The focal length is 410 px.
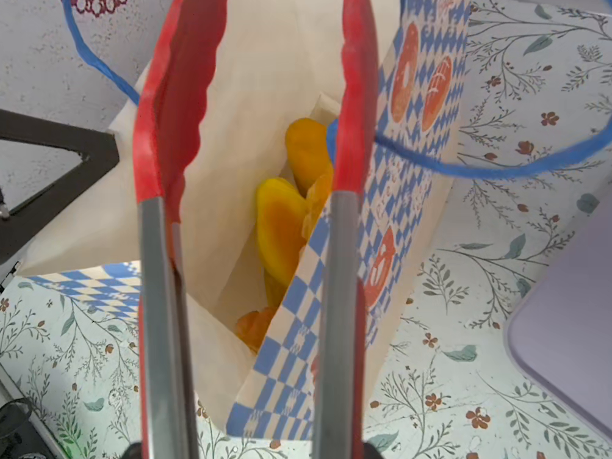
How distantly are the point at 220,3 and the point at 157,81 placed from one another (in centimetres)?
4.3

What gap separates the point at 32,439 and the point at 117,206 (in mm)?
371

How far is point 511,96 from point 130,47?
548mm

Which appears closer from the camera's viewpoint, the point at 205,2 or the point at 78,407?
the point at 205,2

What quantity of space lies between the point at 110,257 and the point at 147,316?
0.496 ft

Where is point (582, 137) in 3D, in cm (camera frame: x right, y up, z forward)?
(26.9, 8.5, 44.6)

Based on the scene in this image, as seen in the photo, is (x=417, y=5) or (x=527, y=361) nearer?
(x=417, y=5)

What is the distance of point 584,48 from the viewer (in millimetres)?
486

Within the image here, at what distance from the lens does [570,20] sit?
1.654 ft

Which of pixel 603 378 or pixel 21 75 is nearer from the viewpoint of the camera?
pixel 603 378

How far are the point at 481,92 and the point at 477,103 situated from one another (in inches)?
0.56

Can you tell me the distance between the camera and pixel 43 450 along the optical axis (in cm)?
41.5

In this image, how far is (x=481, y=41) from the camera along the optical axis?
0.518 m

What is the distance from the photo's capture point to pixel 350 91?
114 mm

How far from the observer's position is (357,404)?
8.4 centimetres

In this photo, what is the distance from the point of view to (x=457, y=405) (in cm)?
37.3

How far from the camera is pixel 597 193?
422 mm

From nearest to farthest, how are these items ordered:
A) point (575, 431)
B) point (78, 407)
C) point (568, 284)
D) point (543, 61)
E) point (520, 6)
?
point (575, 431)
point (568, 284)
point (78, 407)
point (543, 61)
point (520, 6)

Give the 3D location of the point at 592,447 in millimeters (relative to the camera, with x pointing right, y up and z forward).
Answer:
(216, -157, 345)

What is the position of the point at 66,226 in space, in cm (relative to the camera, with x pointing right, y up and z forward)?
(-12.6, 0.2, 19.9)

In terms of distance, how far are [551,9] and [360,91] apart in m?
0.522

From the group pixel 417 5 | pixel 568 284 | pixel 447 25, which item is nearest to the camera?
pixel 417 5

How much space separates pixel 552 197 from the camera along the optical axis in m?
0.428
